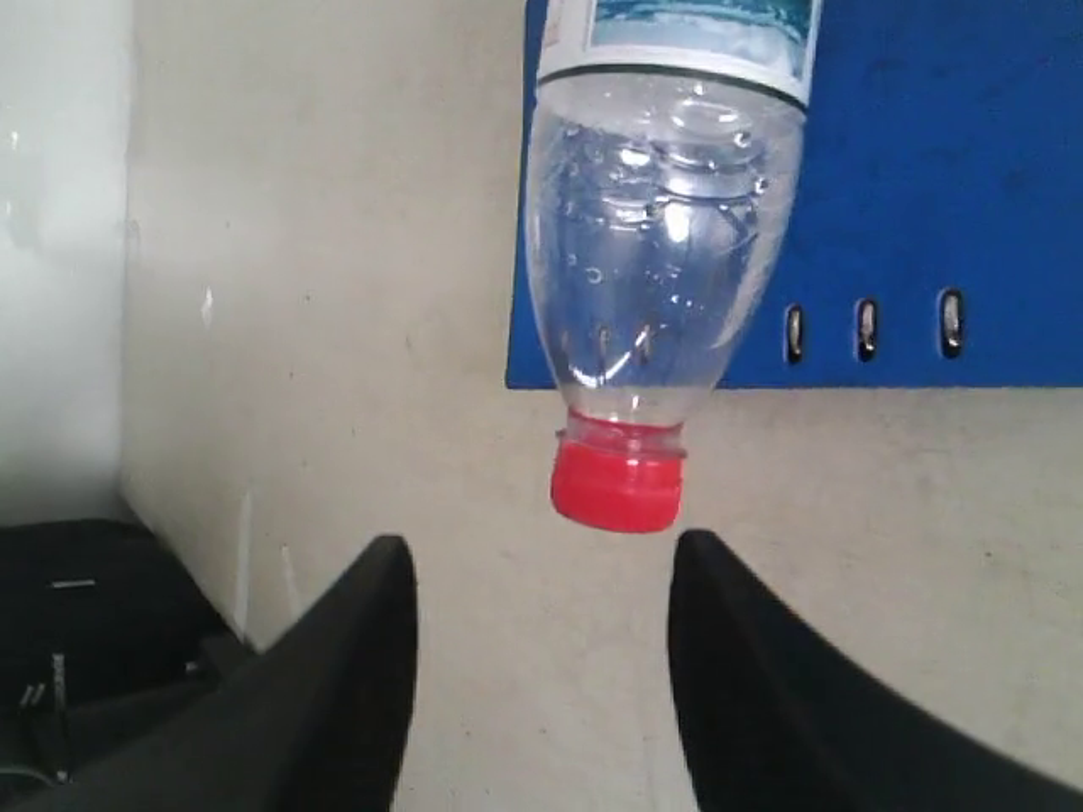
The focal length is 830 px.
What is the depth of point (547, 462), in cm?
31.6
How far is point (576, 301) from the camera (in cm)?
18.3
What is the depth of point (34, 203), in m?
0.822
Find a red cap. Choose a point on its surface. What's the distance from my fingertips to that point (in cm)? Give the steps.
Where the fingertips would meet: at (535, 590), depth ~ 12.0 cm
Red cap: at (618, 491), depth ~ 17.9 cm
Ahead = object depth - fingertip depth = 17.9 - 12.0 = 5.9 cm
Right of the fingertips ~ 1.8 cm
Down from the fingertips ~ -0.6 cm
Straight-line distance = sqrt(ahead**2 + right**2 + down**2) = sqrt(5.9**2 + 1.8**2 + (-0.6)**2) = 6.2 cm
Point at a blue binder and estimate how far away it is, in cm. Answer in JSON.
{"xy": [941, 176], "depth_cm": 18.7}
